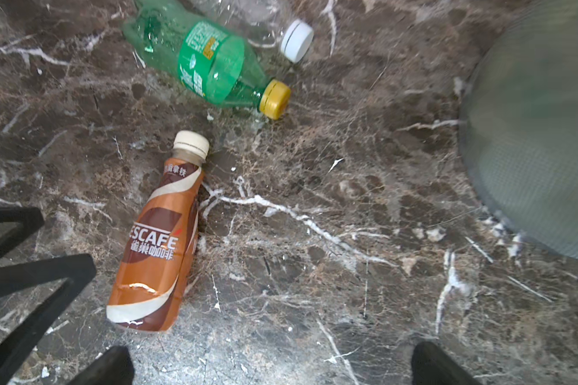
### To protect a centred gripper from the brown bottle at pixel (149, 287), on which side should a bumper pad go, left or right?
Left.

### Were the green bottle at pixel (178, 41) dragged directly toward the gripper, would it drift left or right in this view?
Right.

